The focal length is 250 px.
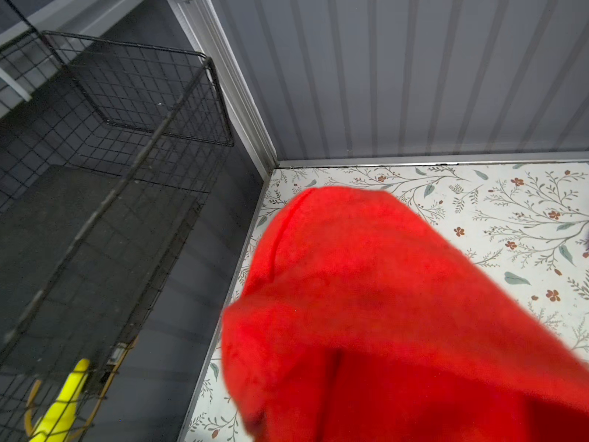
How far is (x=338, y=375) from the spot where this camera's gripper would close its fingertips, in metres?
0.025

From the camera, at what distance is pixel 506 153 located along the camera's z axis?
1.564 ft

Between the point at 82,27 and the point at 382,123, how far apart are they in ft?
1.487

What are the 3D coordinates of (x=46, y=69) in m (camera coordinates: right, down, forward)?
(-0.212, -0.122, 0.231)

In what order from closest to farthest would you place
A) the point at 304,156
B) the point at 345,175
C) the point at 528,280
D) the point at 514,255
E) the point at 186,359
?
the point at 528,280, the point at 514,255, the point at 186,359, the point at 345,175, the point at 304,156

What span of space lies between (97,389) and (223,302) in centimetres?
36.4

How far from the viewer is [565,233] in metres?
0.355

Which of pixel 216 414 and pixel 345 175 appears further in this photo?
pixel 345 175

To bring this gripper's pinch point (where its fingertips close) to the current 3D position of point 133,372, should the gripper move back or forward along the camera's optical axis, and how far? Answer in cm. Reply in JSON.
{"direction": "forward", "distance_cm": 24.8}

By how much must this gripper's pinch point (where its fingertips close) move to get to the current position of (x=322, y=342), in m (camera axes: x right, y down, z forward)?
(0.007, 0.001, 0.019)

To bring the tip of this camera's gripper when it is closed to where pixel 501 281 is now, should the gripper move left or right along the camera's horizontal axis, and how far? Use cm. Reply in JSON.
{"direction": "right", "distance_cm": 30.6}

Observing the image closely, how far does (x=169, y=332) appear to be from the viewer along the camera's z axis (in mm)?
395

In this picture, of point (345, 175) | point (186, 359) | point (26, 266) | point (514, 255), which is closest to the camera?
point (26, 266)

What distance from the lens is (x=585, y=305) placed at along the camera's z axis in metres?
0.306

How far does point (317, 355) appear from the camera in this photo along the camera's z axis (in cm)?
8.8

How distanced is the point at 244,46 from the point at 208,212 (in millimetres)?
281

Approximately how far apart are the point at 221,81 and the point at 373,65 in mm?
274

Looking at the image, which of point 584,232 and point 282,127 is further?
point 282,127

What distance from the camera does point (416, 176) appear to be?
484 millimetres

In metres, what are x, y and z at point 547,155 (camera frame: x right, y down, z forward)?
(0.481, -0.116, 0.435)

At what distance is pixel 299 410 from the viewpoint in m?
0.066

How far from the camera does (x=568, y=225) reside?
0.359 meters

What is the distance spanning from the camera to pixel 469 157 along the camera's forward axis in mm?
486

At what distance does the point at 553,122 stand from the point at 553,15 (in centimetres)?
18.0

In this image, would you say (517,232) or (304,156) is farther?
(304,156)

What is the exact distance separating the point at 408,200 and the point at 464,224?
100 mm

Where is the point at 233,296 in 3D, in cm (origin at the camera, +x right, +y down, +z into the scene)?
(-11.0, 13.1, 47.1)
